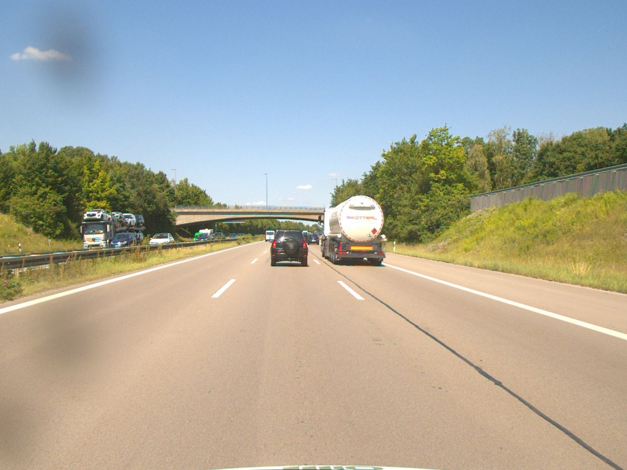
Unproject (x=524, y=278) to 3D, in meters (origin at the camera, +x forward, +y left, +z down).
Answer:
(24.45, -8.09, 1.59)

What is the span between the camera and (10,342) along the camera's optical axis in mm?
8473

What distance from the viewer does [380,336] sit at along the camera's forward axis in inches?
381

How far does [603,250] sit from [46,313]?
2549 cm

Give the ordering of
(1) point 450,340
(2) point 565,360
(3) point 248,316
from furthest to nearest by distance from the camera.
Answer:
(3) point 248,316, (1) point 450,340, (2) point 565,360

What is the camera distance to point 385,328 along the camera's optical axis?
414 inches

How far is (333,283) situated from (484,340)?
1041 cm

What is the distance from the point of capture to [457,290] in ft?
60.2

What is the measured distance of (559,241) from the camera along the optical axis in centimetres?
3516

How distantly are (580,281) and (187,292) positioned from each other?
14.1 metres

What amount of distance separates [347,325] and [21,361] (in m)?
5.13

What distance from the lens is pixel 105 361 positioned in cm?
742

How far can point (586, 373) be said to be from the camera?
7.28 metres

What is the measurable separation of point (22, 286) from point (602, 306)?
14029 millimetres

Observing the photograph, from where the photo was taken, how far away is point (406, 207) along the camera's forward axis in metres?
69.6

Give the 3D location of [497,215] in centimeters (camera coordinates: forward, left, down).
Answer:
(5144, -1484, -153)

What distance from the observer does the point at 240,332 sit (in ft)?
31.8

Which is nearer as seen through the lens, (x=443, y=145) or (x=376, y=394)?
(x=376, y=394)

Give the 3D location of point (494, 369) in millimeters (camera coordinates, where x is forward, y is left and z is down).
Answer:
(7512, -2127, 1507)

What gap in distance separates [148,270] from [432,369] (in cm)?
1937

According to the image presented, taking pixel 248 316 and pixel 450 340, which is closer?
pixel 450 340

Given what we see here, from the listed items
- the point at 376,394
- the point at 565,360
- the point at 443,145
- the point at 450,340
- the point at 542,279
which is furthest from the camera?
the point at 443,145

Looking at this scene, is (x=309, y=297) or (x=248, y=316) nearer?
(x=248, y=316)
